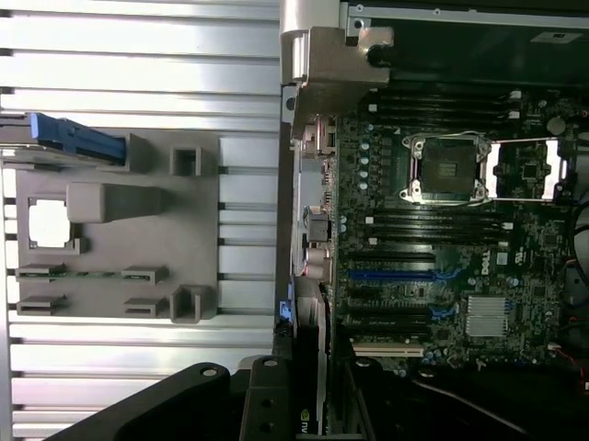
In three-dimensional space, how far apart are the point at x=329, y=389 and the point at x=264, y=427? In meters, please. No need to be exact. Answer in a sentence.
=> Between the point at x=329, y=389 and the point at x=264, y=427, the distance is 0.05 m.
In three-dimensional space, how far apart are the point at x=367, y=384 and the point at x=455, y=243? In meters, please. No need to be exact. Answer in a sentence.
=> Between the point at x=367, y=384 and the point at x=455, y=243, the distance is 0.34 m.
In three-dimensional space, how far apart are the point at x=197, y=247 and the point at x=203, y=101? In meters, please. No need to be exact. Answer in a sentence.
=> Between the point at x=197, y=247 and the point at x=203, y=101, the distance is 0.16 m.
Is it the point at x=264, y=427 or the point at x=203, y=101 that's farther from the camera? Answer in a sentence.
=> Given the point at x=264, y=427 and the point at x=203, y=101, the farther one from the lens is the point at x=203, y=101.
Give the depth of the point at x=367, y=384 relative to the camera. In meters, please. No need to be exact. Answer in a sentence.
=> The scene depth at the point at x=367, y=384 is 0.09 m.
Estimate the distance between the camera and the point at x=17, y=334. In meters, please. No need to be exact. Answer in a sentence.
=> Relative to the camera, the point at x=17, y=334 sits at a depth of 0.41 m.
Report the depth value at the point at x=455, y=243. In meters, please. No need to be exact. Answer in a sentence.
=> Looking through the camera, the point at x=455, y=243 is about 0.39 m away.
